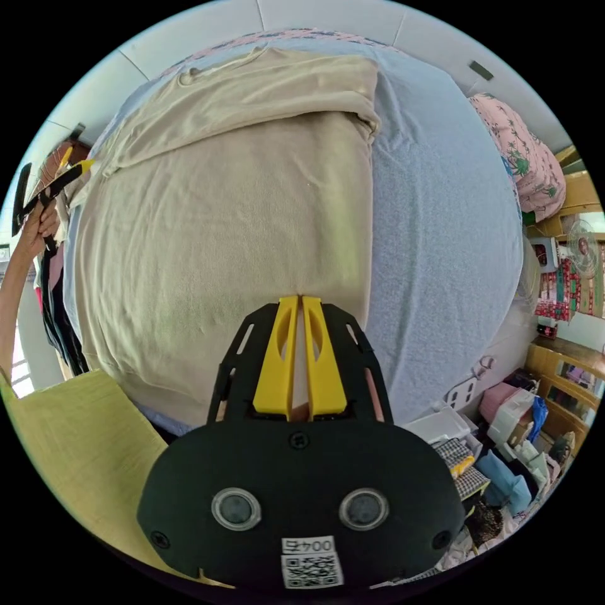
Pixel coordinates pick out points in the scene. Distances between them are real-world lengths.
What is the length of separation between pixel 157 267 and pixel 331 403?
0.24 meters

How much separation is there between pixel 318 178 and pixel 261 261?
107 mm

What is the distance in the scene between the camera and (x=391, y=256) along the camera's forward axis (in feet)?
0.55

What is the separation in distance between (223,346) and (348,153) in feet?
0.84

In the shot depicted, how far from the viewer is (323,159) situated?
0.15 m

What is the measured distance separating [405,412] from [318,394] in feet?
0.71

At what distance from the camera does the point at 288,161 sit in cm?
15.2

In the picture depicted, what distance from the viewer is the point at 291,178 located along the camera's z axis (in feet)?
0.51

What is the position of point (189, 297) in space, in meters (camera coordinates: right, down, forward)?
(-0.128, -0.010, 0.174)

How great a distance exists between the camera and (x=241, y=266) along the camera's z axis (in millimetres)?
168

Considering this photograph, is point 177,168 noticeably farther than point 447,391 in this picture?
No

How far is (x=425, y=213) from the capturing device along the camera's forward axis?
16.0 centimetres

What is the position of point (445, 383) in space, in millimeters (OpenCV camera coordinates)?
(202, 110, 185)

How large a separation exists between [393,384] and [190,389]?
25.9cm

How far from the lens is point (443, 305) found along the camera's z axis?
173 millimetres

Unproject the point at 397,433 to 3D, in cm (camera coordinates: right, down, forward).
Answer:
(3.1, 4.2, 4.4)

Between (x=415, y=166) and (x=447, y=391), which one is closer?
(x=415, y=166)

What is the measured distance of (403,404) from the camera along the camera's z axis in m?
0.19

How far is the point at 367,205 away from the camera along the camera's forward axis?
15.3cm
